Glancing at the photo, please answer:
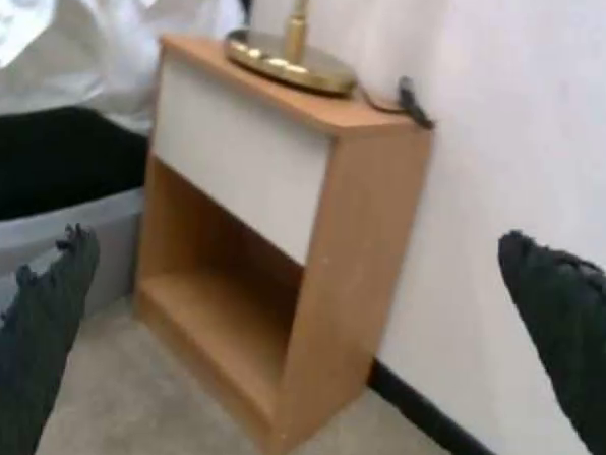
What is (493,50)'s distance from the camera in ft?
2.822

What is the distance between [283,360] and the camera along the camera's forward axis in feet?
2.958

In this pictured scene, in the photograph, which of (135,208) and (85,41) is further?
(135,208)

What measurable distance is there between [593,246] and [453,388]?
299mm

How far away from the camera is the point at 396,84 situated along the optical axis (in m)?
0.970

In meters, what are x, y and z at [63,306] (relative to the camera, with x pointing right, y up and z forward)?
(-0.054, -0.013, 0.107)

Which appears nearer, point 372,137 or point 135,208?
point 372,137

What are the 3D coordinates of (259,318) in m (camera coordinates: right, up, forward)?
(-0.089, -0.137, 0.980)

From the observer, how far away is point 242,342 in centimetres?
90.5

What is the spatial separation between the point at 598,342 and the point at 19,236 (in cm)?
82.7

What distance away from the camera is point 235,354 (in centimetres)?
87.6

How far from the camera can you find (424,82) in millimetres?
935

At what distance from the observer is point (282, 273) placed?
42.97 inches

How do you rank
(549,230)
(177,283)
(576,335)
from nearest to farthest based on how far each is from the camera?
(576,335) → (549,230) → (177,283)

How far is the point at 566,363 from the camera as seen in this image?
0.106m

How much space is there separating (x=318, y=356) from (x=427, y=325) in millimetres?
257

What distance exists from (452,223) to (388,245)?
0.406 feet

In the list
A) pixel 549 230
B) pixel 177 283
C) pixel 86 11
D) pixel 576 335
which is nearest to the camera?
pixel 576 335

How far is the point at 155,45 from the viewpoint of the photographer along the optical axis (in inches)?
35.84

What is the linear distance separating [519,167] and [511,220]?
67 millimetres

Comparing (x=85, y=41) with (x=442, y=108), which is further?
(x=442, y=108)

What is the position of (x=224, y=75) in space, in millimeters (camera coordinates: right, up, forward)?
(-122, 174, 753)

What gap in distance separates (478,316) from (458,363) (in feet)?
0.264
